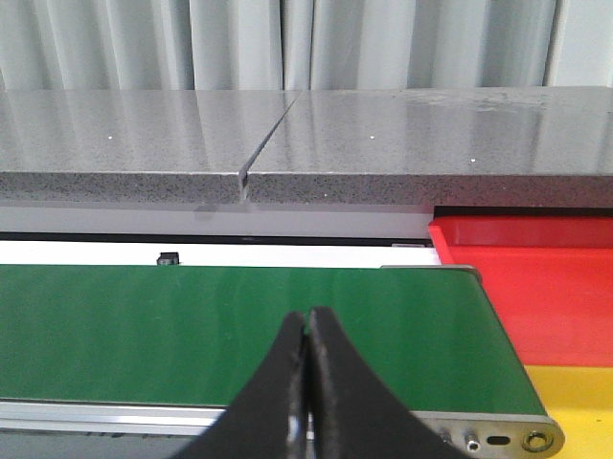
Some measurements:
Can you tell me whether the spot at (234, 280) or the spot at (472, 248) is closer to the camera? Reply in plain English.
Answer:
Comparing the spot at (234, 280) and the spot at (472, 248), the smaller distance from the camera belongs to the spot at (234, 280).
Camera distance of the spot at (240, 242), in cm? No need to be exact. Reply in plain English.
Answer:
Along the camera's viewing axis, the spot at (240, 242) is 59 cm out.
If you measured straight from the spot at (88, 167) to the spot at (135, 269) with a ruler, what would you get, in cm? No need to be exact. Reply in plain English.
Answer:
Taking depth into account, the spot at (88, 167) and the spot at (135, 269) are 24 cm apart.
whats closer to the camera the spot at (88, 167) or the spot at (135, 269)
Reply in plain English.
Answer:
Of the spot at (88, 167) and the spot at (135, 269), the camera is closer to the spot at (135, 269).
